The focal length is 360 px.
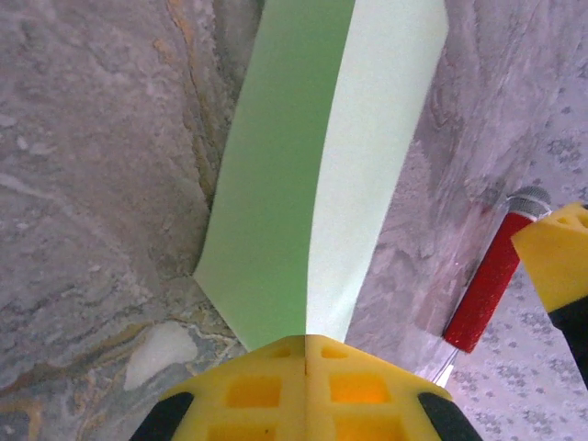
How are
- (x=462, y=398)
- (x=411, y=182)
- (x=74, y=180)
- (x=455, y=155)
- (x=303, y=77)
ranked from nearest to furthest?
1. (x=74, y=180)
2. (x=303, y=77)
3. (x=411, y=182)
4. (x=455, y=155)
5. (x=462, y=398)

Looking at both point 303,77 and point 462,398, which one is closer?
point 303,77

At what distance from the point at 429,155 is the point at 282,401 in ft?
0.546

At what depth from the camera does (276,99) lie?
0.287ft

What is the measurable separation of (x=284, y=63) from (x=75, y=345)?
7.8cm

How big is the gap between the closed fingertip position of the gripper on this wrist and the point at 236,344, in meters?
0.035

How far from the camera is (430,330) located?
388 millimetres

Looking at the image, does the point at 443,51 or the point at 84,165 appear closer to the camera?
the point at 84,165

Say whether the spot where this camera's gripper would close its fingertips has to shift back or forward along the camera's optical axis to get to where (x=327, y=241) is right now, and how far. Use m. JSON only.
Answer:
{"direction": "forward", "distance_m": 0.045}

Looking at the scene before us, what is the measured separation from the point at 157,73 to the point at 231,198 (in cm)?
3.3

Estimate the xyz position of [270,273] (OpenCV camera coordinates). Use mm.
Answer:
(-8, 15, 103)

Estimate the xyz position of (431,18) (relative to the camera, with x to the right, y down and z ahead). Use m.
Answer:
(0.053, -0.081, 0.142)

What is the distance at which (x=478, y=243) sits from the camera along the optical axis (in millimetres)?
419

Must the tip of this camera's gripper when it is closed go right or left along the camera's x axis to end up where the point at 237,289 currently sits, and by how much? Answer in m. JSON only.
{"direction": "left", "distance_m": 0.018}

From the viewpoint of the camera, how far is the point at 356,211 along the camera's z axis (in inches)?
6.00

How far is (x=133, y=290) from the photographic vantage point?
0.081 metres

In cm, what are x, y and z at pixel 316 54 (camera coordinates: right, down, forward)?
(0.4, -4.1, 8.8)

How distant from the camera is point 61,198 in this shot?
0.206 ft

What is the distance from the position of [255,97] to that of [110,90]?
1.30 inches

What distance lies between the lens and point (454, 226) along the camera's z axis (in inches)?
11.82

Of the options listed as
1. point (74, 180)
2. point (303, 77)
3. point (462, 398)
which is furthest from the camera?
point (462, 398)

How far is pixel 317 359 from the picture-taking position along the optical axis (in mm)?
75

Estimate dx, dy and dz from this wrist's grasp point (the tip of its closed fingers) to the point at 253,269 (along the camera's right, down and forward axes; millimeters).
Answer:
(-14, -21, 8)

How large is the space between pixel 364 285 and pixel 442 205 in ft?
0.324

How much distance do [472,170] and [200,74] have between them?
257 mm

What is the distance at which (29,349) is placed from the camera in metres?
0.068

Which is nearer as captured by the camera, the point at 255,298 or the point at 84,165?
the point at 84,165
